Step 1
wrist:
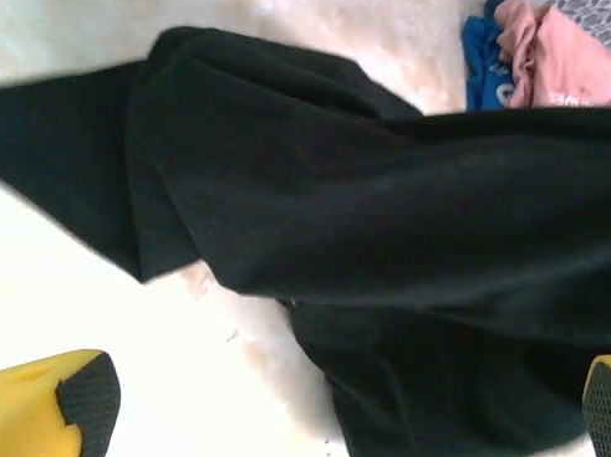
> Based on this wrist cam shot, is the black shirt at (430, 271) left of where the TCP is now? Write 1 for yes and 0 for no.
0
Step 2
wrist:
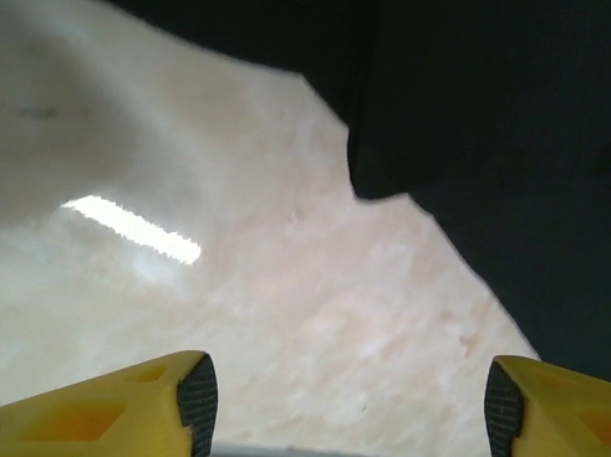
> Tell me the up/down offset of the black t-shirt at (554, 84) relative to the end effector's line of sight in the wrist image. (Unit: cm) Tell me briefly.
About 4cm up.
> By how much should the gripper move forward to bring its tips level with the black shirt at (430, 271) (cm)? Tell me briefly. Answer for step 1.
Roughly 9cm.
